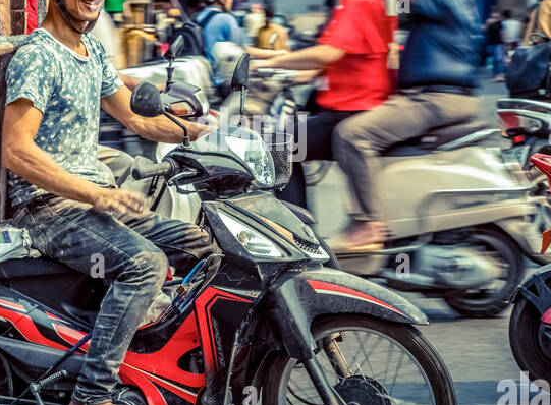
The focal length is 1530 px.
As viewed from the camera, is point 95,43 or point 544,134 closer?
point 95,43

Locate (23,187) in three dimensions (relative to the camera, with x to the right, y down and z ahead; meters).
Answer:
(-0.77, -0.05, 4.67)

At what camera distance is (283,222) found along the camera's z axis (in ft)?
14.7

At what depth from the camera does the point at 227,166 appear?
442 centimetres

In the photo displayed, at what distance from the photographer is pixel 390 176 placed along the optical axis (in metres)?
7.40

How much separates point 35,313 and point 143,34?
1244 centimetres

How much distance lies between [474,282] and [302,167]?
3.83ft

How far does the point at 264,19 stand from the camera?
735 inches

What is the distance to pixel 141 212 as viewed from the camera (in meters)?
4.50

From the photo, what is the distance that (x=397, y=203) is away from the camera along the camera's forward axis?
7.40 m

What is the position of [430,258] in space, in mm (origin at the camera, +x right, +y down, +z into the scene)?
(756, 276, 7498)

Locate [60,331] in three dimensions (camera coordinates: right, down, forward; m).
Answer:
(-0.64, 0.39, 4.57)

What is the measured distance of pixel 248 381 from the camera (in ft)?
14.7

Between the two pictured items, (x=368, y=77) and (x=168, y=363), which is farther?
(x=368, y=77)

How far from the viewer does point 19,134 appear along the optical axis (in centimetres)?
439

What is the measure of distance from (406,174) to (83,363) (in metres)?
3.17

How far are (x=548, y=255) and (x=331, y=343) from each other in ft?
13.1

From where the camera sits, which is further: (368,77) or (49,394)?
(368,77)

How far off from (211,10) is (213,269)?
9127 mm

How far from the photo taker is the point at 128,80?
18.2ft

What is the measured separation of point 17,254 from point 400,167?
3.14 m
